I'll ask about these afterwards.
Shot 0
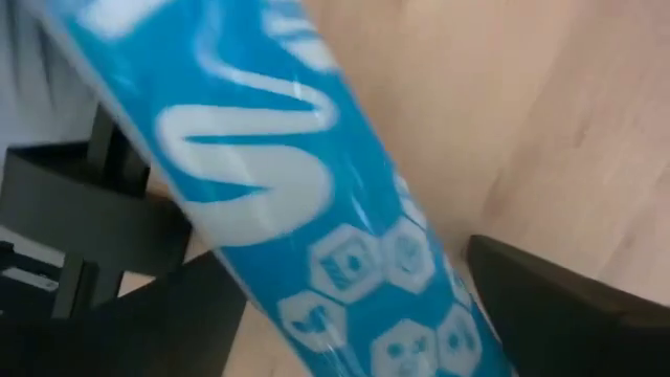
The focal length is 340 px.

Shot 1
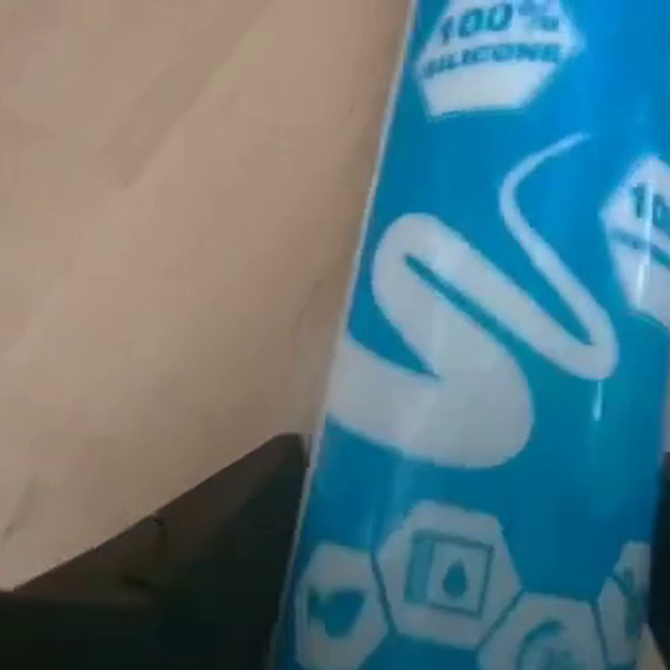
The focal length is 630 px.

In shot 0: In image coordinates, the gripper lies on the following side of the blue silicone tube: right.
